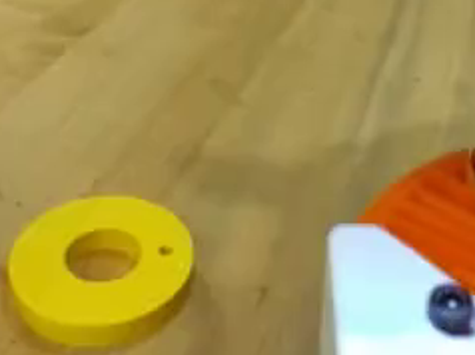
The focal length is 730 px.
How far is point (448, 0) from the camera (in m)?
0.67
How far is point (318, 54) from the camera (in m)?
0.57
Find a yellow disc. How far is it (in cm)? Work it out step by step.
Pixel: (86, 314)
Endpoints: (8, 272), (190, 272)
Size in pixels = 190 - 8 = 182 px
Physical size ~ 8.5 cm
Distance from the camera = focal length * physical size / size in pixels = 730 * 8.5 / 182 = 34.1 cm
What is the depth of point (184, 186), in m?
0.43
